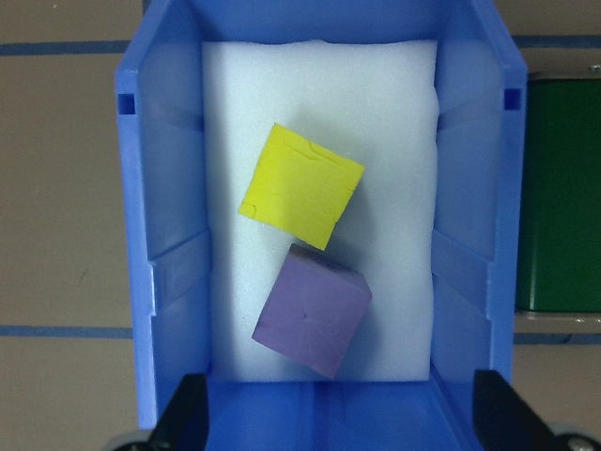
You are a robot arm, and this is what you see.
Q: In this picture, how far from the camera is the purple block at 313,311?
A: 0.274m.
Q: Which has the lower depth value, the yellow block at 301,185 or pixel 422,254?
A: The yellow block at 301,185.
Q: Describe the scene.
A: A blue plastic bin lined with a white pad holds a yellow block and a purple block. The bin sits on a brownish surface marked with dark blue lines, and part of a green object is visible at the right. Dark gripper fingers show at the bottom corners.
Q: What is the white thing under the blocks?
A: It is a soft-looking white pad or sheet lining the bin.
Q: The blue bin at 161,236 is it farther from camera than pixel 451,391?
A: No.
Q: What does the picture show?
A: It shows a top-down view of two colored blocks on a white pad inside a blue bin.
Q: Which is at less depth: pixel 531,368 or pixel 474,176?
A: Pixel 474,176.
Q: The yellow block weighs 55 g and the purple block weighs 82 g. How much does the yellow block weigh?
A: 55 g
